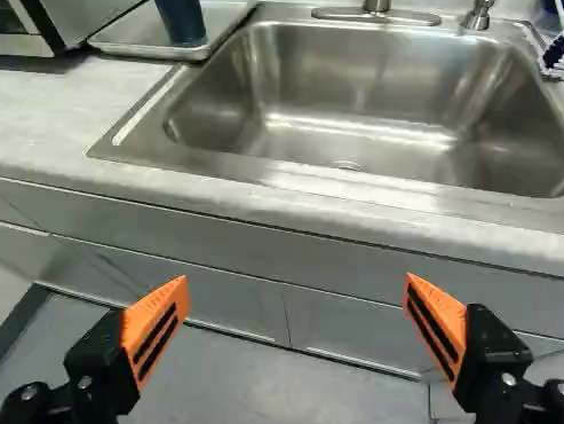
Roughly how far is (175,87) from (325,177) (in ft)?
0.957

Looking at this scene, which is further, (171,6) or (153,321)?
(171,6)

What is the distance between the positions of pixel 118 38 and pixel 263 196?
0.470 metres

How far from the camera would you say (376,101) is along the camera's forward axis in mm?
630

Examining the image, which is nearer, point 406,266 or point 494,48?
point 406,266

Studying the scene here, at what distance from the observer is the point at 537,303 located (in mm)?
302

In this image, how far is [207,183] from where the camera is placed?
0.308 m

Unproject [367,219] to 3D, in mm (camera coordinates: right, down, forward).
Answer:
(86, 8, 269)

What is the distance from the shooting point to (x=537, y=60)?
1.440 ft

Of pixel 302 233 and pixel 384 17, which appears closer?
pixel 302 233

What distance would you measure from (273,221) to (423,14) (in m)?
0.562

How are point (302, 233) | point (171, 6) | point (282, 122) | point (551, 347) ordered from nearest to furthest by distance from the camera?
1. point (302, 233)
2. point (551, 347)
3. point (171, 6)
4. point (282, 122)

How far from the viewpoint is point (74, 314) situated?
1083 millimetres

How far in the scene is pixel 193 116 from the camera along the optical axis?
448 millimetres

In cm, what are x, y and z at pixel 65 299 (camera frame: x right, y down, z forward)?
(-86.7, 35.3, 112.0)

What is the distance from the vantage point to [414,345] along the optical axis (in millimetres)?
608

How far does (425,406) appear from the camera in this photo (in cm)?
86.5

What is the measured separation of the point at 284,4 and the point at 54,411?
77.0 cm

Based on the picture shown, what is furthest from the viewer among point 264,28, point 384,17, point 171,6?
point 264,28

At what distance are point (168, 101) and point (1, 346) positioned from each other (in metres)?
1.229

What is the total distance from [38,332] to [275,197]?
127.8cm

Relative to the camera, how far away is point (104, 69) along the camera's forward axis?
19.04 inches

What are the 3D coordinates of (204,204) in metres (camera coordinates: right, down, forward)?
(-0.085, -0.008, 0.306)
